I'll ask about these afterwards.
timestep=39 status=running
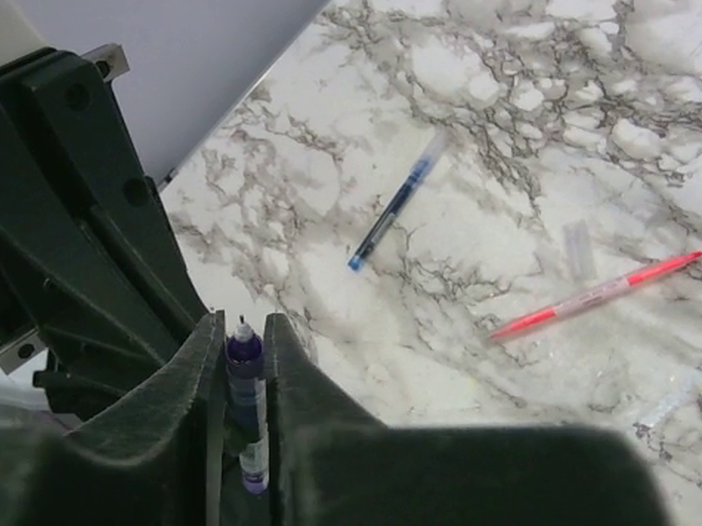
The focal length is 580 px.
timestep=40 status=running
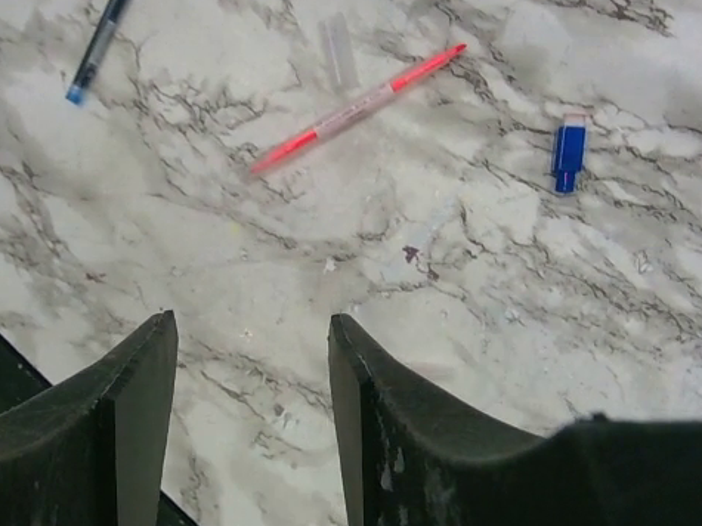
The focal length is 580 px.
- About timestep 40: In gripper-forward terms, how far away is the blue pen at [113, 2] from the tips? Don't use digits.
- twenty-eight centimetres
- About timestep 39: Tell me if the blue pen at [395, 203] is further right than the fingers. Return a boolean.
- true
